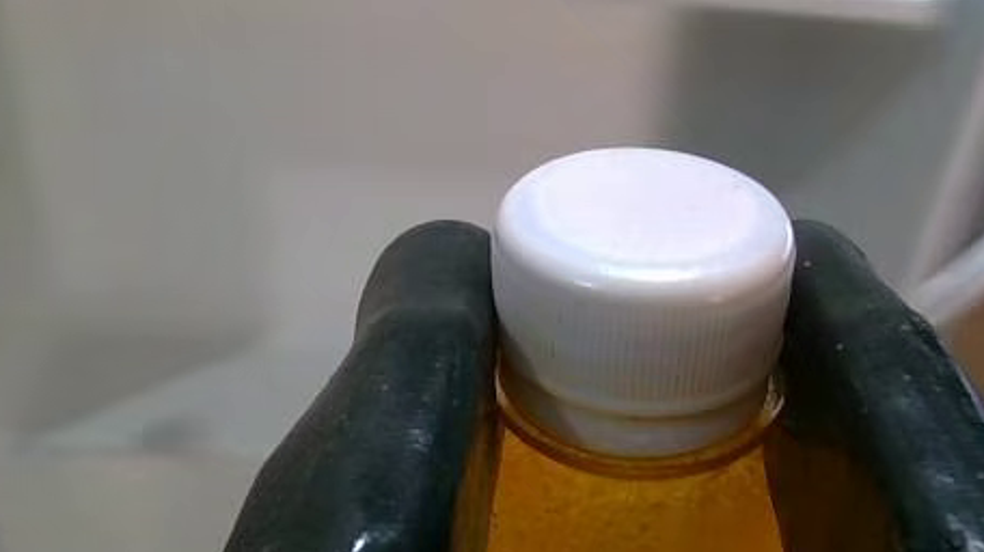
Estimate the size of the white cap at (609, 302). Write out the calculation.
Physical size ≈ 2.6 cm
Opposite edges: (497, 302), (786, 302)
Size in the image = 786 - 497 = 289 px
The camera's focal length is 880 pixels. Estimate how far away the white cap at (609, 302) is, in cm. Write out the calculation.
Distance from the camera = focal length × physical size / size in the image = 880 × 2.6 / 289 = 7.9 cm
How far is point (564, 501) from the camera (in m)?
0.082
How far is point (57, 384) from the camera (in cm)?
35.1
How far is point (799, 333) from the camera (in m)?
0.080
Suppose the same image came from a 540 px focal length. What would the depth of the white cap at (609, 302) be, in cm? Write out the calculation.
Distance from the camera = focal length × physical size / size in the image = 540 × 2.6 / 289 = 4.9 cm
